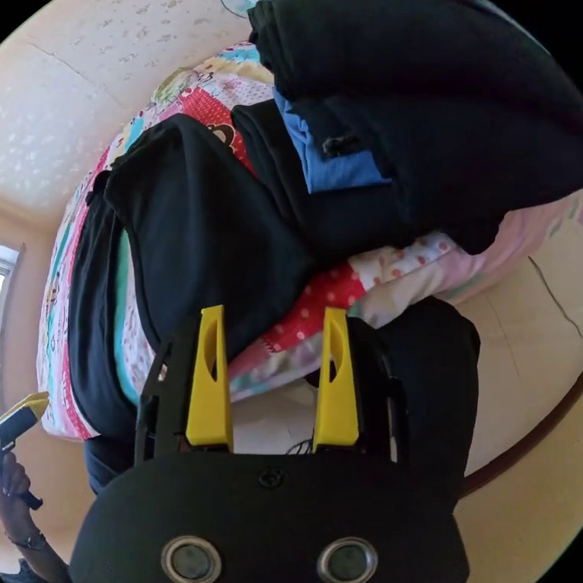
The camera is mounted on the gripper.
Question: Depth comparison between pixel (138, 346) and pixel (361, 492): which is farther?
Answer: Depth comparison of pixel (138, 346) and pixel (361, 492): the farther is pixel (138, 346).

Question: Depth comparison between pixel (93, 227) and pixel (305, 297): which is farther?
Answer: Depth comparison of pixel (93, 227) and pixel (305, 297): the farther is pixel (93, 227).

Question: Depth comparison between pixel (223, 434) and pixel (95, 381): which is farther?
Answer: Depth comparison of pixel (223, 434) and pixel (95, 381): the farther is pixel (95, 381).

